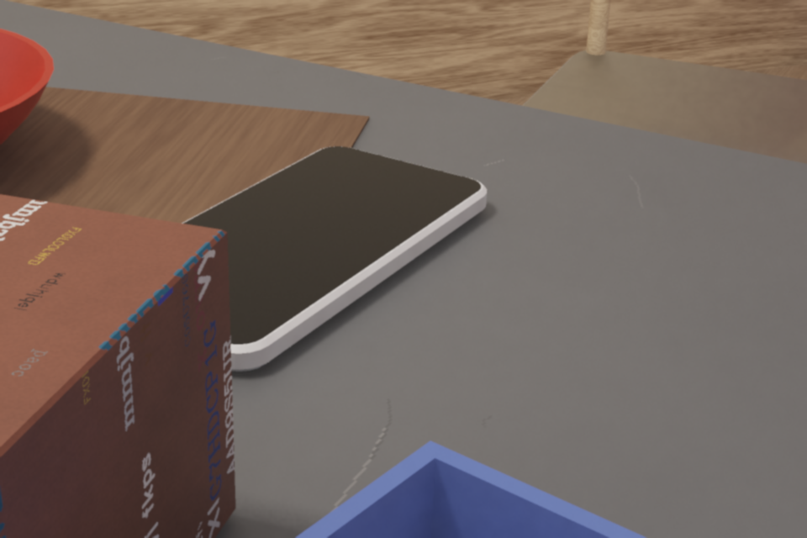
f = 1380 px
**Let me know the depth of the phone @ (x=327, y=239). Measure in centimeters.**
42.8

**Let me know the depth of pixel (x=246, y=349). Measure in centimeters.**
36.8

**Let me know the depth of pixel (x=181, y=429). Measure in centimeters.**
27.8

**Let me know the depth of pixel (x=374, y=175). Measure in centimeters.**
47.6

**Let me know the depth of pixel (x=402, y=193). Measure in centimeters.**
46.3

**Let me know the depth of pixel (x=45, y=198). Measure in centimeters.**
47.0

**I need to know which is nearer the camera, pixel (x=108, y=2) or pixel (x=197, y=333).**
pixel (x=197, y=333)

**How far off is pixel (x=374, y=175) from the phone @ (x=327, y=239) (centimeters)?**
5.5

